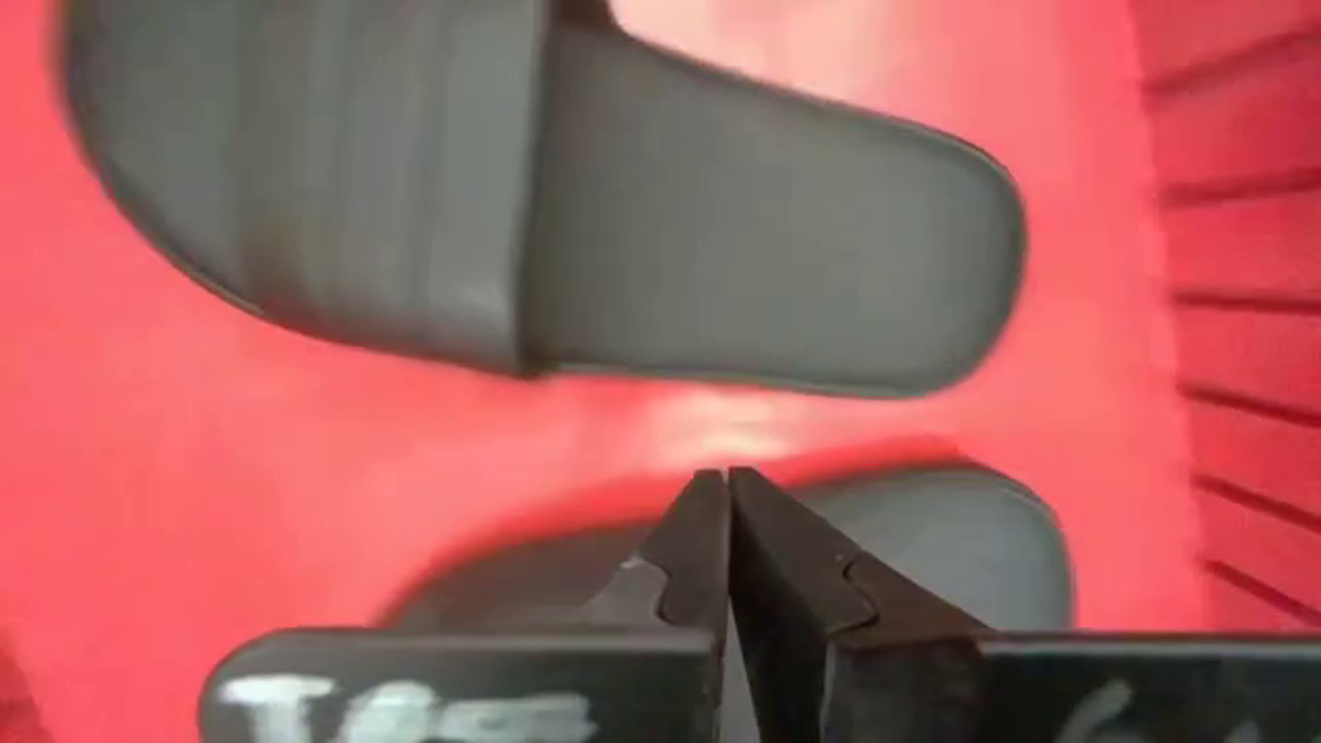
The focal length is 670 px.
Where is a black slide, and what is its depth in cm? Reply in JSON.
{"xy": [469, 184], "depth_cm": 14.2}
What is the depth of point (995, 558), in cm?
20.0
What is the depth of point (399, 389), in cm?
20.8
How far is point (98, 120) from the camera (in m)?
0.166
